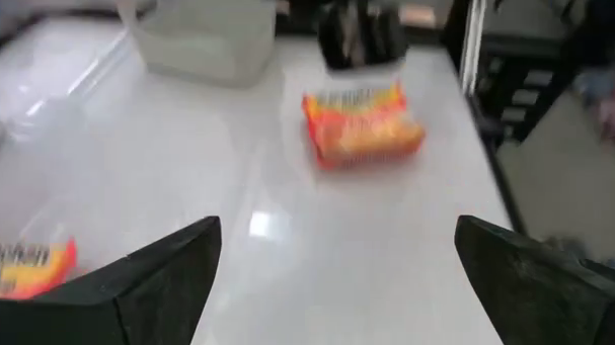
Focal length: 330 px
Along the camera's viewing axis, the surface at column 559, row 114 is 181 centimeters out.
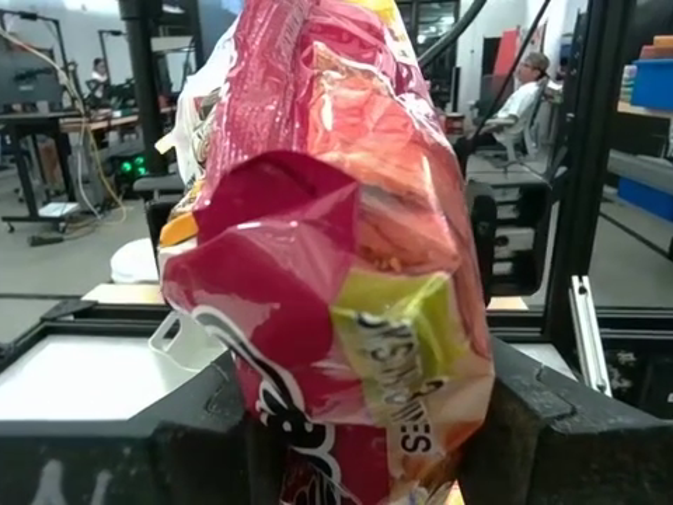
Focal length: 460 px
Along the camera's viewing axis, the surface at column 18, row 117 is 371 centimeters out.
